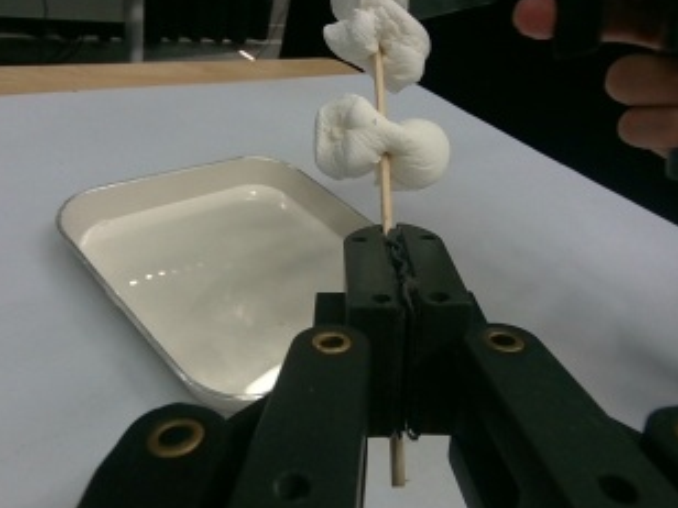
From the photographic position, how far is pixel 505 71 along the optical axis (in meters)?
0.853

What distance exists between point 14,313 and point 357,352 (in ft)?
0.617

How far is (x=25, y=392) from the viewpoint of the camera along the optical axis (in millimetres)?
174

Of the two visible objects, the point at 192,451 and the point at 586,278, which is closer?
the point at 192,451

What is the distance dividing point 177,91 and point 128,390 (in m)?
0.299

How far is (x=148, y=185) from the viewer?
266 millimetres

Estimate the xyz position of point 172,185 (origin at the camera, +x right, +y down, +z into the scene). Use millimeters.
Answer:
(-96, -40, 277)

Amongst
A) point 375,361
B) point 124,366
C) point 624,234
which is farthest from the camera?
point 624,234

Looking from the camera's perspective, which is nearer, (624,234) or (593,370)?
(593,370)

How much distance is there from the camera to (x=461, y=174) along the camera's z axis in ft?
1.407

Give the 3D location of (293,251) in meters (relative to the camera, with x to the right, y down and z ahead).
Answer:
(-0.026, -0.001, 0.276)

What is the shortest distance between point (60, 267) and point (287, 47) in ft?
4.337

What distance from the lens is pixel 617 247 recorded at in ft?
1.316

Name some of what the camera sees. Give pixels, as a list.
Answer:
- wooden skewer (386,203)

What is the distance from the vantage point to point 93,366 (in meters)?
0.190

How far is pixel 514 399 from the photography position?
61mm

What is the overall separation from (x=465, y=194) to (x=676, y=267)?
192 millimetres

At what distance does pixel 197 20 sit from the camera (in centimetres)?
213.8
